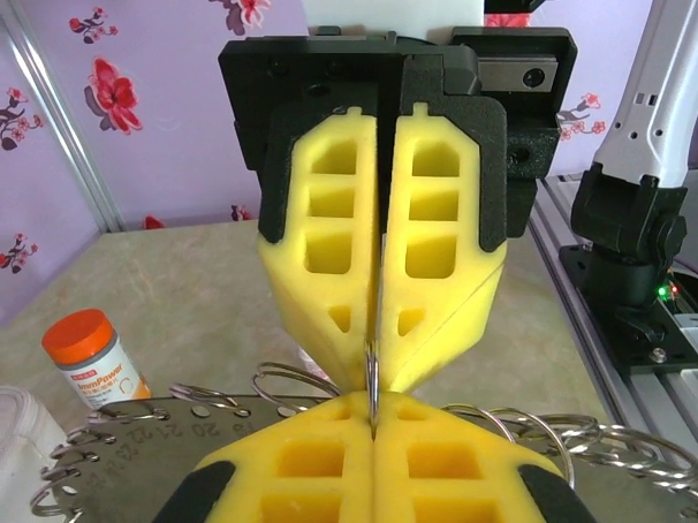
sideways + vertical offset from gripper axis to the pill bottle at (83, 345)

It's 24.7 cm left and 18.6 cm down in the gripper's frame.

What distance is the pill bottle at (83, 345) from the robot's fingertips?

Looks like 37.7 cm.

